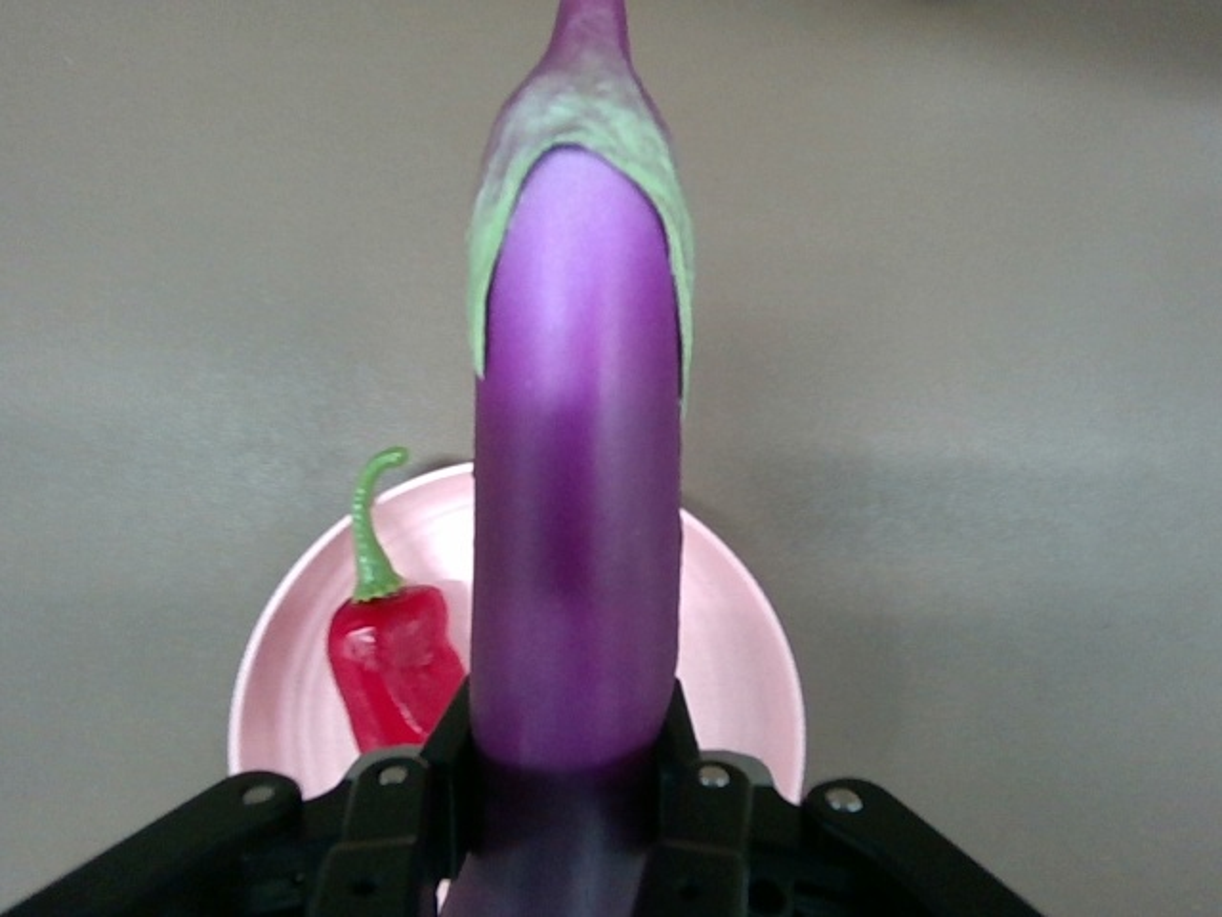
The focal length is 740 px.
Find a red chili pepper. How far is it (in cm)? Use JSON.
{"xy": [396, 667], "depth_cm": 24.0}
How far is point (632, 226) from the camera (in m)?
0.105
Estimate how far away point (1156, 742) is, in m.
0.293
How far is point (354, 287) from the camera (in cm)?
28.2
